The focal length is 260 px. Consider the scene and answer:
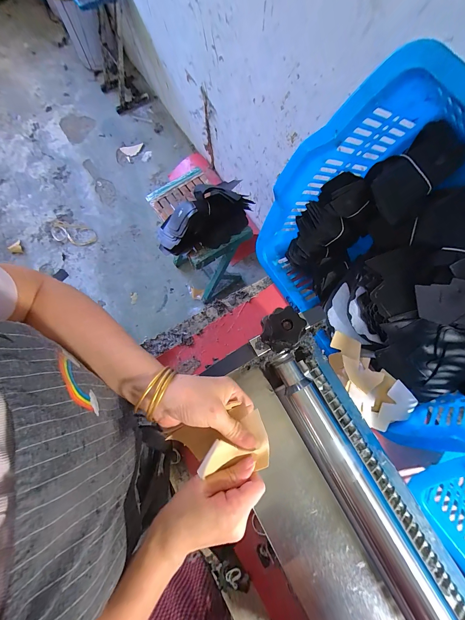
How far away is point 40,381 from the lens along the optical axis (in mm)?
185

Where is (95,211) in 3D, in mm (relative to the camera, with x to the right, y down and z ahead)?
(-778, -561, 1477)

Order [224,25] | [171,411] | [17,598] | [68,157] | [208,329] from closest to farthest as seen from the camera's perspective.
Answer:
[17,598] → [171,411] → [208,329] → [224,25] → [68,157]

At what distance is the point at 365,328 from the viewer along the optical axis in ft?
1.625

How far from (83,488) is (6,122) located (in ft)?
7.928

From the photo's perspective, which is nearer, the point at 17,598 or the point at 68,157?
the point at 17,598

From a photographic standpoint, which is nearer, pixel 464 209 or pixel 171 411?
pixel 171 411

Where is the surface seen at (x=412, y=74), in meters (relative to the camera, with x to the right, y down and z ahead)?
(0.222, -0.291, 0.320)

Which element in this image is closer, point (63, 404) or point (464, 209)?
point (63, 404)

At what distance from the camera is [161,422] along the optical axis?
27.0 cm

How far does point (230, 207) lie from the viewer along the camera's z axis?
2.774ft

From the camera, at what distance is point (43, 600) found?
0.498 ft

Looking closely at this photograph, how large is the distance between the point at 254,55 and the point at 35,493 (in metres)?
1.030

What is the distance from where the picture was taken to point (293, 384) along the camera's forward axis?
1.107 feet

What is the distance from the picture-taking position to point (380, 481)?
0.364 meters

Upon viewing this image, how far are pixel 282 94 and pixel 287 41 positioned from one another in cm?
10.2

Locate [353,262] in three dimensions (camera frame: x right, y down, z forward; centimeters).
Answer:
(25.6, -10.0, 55.0)

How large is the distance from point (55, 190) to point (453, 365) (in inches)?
77.74

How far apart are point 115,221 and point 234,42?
1.046 meters

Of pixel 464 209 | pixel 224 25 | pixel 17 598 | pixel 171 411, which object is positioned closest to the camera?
pixel 17 598

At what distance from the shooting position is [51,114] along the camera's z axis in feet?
5.419

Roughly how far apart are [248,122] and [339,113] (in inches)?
26.72

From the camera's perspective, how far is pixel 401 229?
459 millimetres
